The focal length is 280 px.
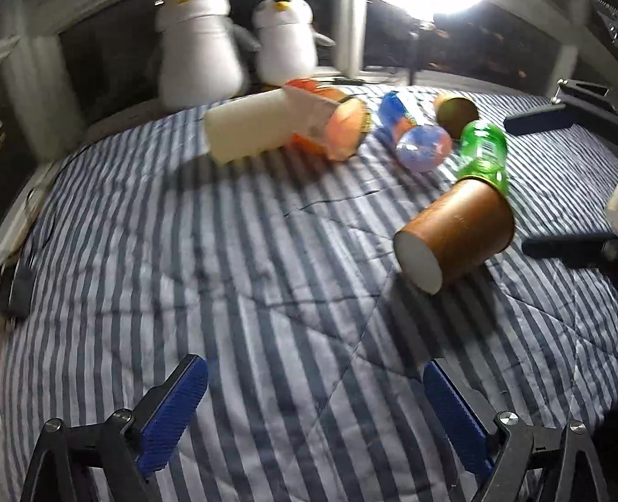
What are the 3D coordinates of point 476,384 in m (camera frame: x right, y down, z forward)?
(0.117, 0.090, 0.154)

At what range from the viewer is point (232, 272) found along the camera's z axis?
0.715 ft

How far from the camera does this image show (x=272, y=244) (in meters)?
0.236

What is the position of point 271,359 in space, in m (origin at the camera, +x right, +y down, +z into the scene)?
(-0.025, 0.071, 0.174)

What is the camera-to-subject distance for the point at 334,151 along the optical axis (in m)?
0.295

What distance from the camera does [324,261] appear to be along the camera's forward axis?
224mm

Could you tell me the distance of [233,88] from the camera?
1.499 ft

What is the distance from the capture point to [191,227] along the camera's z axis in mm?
252

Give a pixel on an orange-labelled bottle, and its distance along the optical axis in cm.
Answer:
[333, 121], 26.4 cm

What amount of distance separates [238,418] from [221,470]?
0.038m

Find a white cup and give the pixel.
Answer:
(246, 126)

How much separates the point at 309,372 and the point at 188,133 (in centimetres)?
38.4

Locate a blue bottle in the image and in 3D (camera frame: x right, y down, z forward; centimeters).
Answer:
[415,135], at (11.3, -12.7, 27.1)

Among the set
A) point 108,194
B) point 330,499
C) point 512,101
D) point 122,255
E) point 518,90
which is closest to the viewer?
point 330,499

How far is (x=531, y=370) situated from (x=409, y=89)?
1.786 feet

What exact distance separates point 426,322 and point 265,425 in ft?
0.431

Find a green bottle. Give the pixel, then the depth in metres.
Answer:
(484, 153), 0.242 metres

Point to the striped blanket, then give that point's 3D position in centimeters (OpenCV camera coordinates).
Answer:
[233,285], at (-5.9, 2.6, 21.1)

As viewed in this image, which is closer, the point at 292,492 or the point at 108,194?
the point at 292,492

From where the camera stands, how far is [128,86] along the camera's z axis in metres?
0.475

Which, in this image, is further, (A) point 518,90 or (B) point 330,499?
(A) point 518,90

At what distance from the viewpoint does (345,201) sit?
0.271 metres
